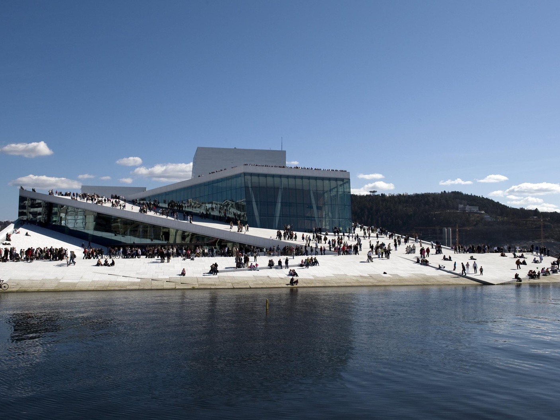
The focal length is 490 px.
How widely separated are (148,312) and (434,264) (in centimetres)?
2799

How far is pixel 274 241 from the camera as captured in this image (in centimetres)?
4706

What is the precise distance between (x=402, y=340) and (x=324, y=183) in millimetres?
43529

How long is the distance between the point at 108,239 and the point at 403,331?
43.1 meters

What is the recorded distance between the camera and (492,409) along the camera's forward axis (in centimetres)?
1106

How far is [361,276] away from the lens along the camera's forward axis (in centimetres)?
3850

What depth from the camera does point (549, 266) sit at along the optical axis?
4505 cm

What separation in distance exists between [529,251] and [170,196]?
147ft

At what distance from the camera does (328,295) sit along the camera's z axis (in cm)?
3131

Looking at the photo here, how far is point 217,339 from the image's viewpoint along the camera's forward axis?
17.6 meters

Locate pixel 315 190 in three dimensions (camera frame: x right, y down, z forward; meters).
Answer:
(4.31, -2.42, 59.90)

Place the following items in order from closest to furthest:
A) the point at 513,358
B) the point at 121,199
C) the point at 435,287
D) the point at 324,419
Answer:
the point at 324,419 < the point at 513,358 < the point at 435,287 < the point at 121,199

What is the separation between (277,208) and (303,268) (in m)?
18.8

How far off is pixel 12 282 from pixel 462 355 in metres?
28.3

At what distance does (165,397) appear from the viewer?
38.4ft

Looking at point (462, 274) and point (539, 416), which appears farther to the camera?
point (462, 274)

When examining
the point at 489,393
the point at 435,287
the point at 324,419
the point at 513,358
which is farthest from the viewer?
the point at 435,287

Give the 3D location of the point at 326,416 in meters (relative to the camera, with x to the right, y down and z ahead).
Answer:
(1.01, 4.43, 10.56)

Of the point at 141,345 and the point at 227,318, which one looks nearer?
the point at 141,345

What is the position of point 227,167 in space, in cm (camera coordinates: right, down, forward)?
(-823, -661, 7713)

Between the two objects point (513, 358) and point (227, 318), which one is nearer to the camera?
point (513, 358)

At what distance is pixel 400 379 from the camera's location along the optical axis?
13249mm

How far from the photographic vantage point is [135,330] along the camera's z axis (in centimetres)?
1910
